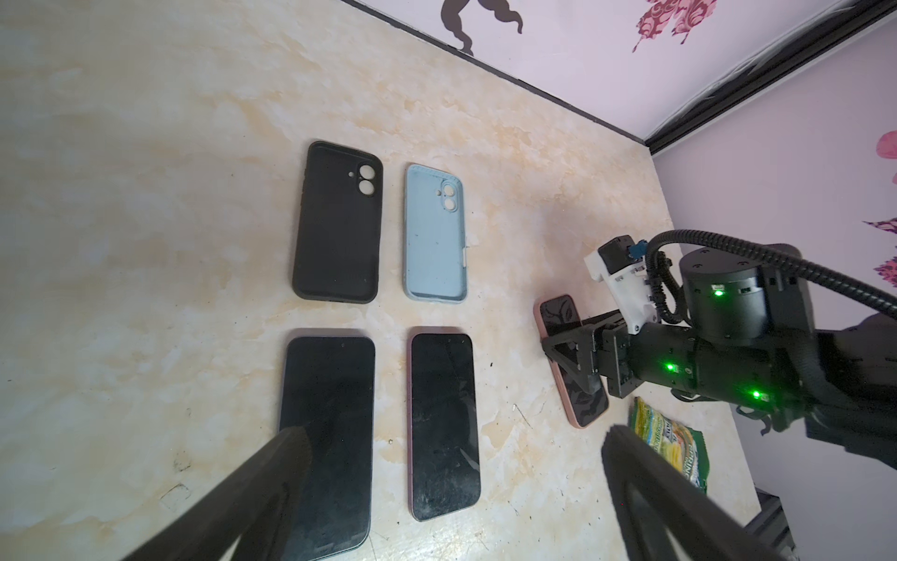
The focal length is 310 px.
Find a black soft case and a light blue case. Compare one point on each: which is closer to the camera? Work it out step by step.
Black soft case: pixel (338, 223), depth: about 30.0 cm
Light blue case: pixel (435, 237), depth: about 35.9 cm
Depths: 30.0 < 35.9
Answer: black soft case
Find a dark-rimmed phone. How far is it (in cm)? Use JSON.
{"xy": [330, 437], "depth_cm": 24.5}
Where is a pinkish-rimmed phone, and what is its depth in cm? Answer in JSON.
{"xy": [444, 422], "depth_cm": 29.6}
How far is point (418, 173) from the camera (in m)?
0.37
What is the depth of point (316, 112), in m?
0.33
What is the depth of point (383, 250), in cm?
32.3
